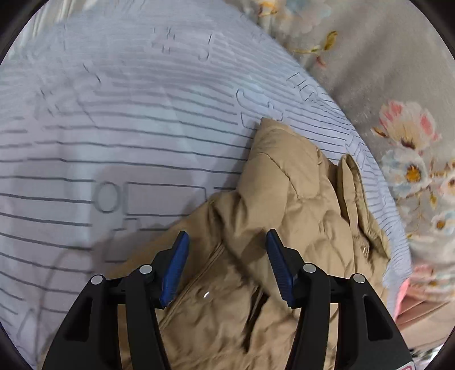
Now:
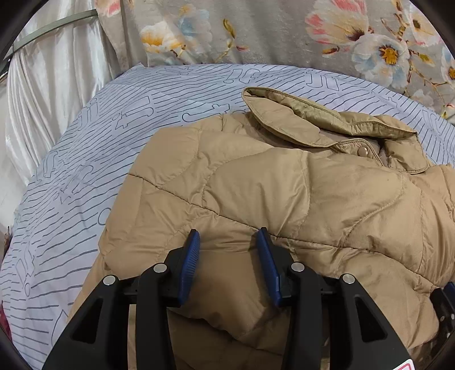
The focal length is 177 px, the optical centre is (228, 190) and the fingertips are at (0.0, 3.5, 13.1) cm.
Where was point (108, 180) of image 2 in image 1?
[117, 126]
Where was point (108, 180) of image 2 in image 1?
[118, 127]
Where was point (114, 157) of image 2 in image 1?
[137, 89]
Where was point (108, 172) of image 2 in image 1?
[121, 112]
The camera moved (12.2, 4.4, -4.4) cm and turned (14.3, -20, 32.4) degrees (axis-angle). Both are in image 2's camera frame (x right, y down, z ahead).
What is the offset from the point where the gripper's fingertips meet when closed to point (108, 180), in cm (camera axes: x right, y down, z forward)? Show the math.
Same point in image 1: (117, 126)
Lens distortion: too large to triangulate
Estimated depth: about 22.2 cm
Right of the camera: about -18.3 cm
Down from the camera: about -1.6 cm
From the fingertips = (right, down, depth) - fingertips = (-18.3, -1.6, 22.2) - (0.0, 3.5, 13.1) = (-18.3, -5.1, 9.1) cm
Would closing now pinch that exact spot? no
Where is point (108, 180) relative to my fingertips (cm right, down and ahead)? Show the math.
Same point in image 1: (118, 127)
Lens distortion: too large to triangulate
Estimated depth: about 22.2 cm
Right of the camera: about -18.2 cm
Down from the camera: about -1.6 cm
From the fingertips = (right, down, depth) - fingertips = (-18.2, -1.6, 22.2) - (0.0, 3.5, 13.1) = (-18.2, -5.1, 9.1) cm
Would closing now pinch that exact spot? no
